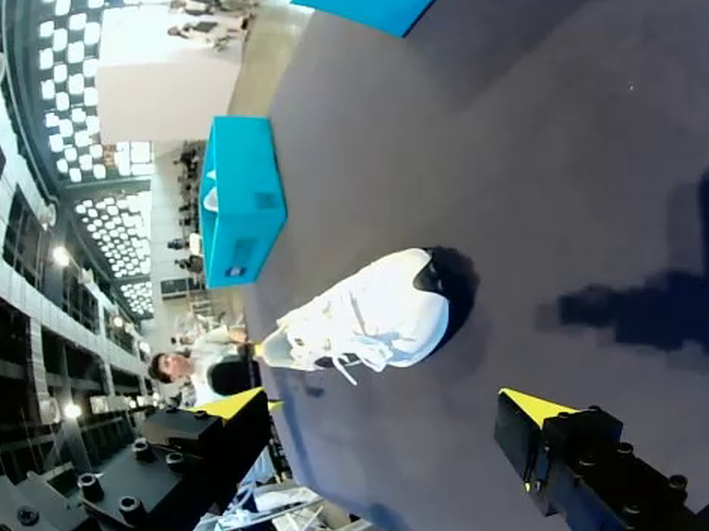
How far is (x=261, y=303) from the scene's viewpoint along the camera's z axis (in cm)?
86.2

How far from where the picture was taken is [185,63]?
12.814ft

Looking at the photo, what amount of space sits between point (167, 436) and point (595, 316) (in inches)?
9.42

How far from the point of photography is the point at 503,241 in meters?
0.23

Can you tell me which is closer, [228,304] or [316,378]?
[316,378]

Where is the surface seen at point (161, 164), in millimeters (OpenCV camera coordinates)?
(-4542, -2373, 6157)

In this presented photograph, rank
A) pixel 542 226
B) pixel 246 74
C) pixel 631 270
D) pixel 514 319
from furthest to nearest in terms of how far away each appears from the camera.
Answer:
pixel 246 74 > pixel 514 319 > pixel 542 226 > pixel 631 270

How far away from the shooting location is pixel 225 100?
4881mm

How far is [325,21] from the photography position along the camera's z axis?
458 millimetres

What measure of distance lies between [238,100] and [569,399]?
5566 millimetres

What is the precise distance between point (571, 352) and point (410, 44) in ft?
1.14

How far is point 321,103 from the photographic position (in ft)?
1.55

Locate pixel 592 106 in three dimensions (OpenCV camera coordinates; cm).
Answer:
(15.9, -11.4, 15.1)

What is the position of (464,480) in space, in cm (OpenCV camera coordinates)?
(11.7, 23.9, 27.6)

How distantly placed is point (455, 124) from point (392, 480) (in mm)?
477

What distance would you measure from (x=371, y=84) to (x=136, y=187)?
300.96 inches

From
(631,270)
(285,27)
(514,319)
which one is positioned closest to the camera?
(631,270)

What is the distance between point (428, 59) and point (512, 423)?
1.081 feet

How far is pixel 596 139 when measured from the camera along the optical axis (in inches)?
6.08

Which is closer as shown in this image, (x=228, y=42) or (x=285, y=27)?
(x=285, y=27)

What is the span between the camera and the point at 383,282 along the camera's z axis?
266 millimetres

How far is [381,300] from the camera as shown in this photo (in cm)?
26.5

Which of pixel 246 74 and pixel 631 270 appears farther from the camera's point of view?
pixel 246 74
